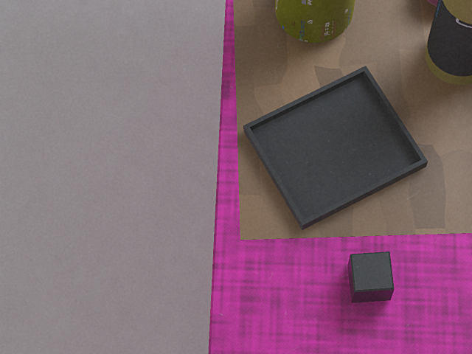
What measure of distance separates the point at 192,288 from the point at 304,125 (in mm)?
719

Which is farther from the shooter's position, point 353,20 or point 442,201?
point 353,20

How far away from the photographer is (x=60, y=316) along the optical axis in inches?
65.95

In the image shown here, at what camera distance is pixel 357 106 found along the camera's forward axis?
1010 millimetres

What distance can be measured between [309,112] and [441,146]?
110 mm

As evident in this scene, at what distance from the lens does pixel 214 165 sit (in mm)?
1757

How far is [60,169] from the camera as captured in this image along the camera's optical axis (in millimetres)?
1758

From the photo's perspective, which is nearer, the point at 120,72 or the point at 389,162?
the point at 389,162

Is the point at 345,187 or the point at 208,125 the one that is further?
the point at 208,125

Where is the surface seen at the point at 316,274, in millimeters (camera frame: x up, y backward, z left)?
(-76, -959, -62)

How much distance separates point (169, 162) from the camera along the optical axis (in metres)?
1.759

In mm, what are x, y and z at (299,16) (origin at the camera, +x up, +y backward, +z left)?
(129, -996, -51)

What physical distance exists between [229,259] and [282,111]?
0.130 meters

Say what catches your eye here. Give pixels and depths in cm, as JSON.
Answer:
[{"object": "cube", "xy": [370, 276], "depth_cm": 92.6}]

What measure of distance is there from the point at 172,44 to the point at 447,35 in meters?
0.913

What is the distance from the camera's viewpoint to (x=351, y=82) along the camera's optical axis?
101.9 centimetres

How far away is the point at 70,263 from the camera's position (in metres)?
1.704

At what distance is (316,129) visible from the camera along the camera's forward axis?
3.290ft
